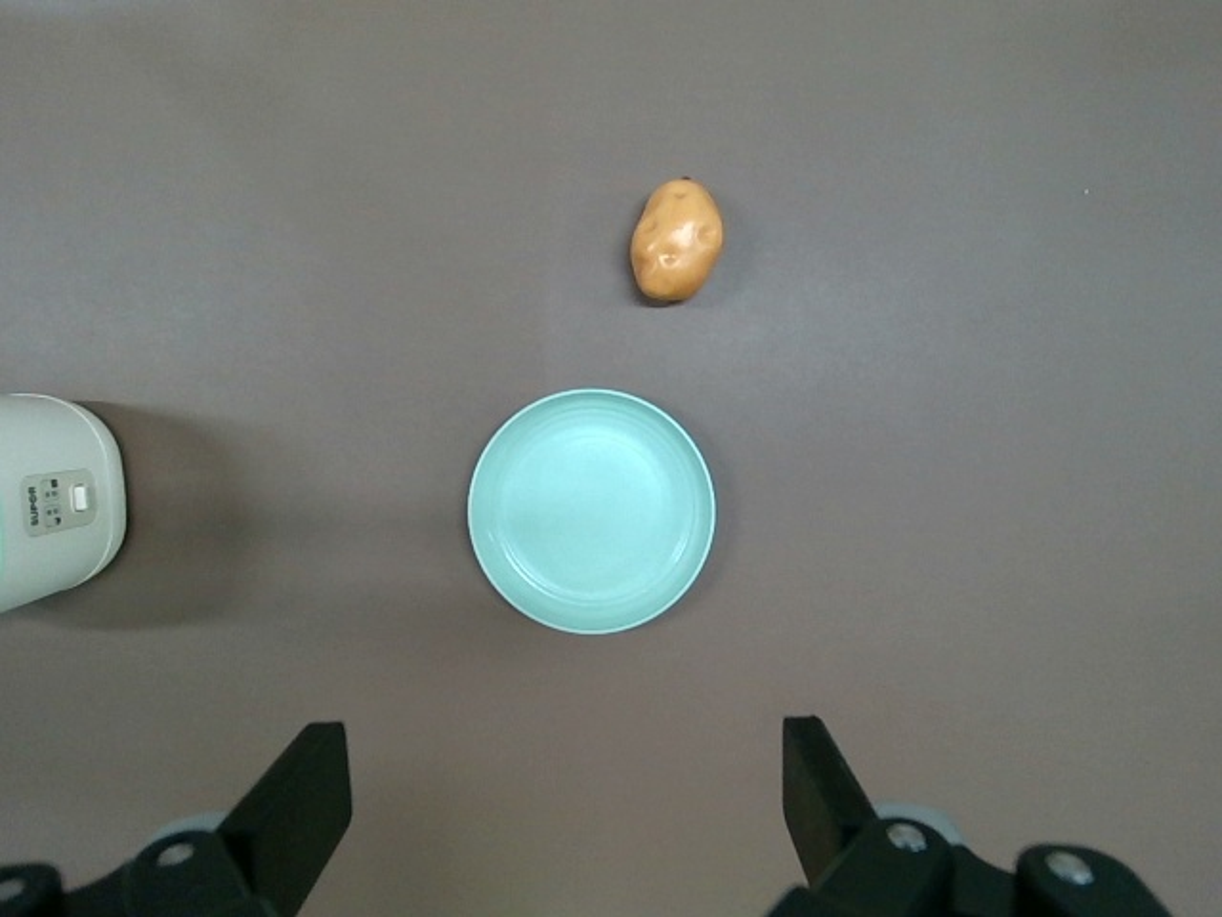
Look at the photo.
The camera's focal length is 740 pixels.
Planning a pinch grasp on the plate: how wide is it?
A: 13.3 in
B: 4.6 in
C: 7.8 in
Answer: C: 7.8 in
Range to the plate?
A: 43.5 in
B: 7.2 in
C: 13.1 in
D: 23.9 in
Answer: D: 23.9 in
